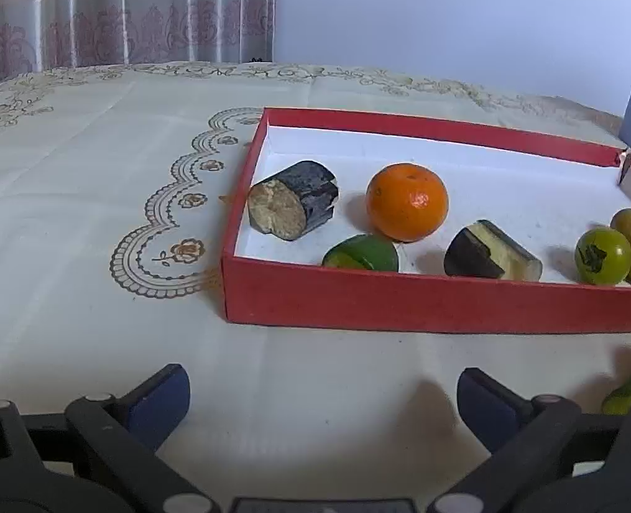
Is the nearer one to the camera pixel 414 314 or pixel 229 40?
pixel 414 314

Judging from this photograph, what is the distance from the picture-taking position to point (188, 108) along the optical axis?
1.377 ft

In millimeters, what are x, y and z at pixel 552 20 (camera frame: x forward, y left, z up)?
(915, -573, 576)

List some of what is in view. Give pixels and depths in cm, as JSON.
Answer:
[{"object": "shallow box", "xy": [486, 301], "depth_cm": 17.5}, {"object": "cream tablecloth", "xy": [25, 239], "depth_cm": 22.6}, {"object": "green persimmon", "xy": [602, 255], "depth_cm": 21.0}]

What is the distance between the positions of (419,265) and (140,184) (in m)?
0.18

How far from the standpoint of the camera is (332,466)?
0.14 m

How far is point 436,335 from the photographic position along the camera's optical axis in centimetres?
18.9

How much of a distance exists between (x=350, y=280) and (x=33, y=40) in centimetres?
81.8

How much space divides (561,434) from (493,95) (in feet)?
1.98

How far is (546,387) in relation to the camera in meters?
0.17

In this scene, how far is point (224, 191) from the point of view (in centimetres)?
28.3

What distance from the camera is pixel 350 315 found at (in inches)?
7.16

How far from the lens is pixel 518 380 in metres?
0.17

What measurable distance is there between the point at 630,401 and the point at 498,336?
0.230ft

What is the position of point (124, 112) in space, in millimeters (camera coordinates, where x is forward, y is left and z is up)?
(408, 186, 139)

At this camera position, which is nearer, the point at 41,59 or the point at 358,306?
the point at 358,306

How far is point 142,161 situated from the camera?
31.7 centimetres
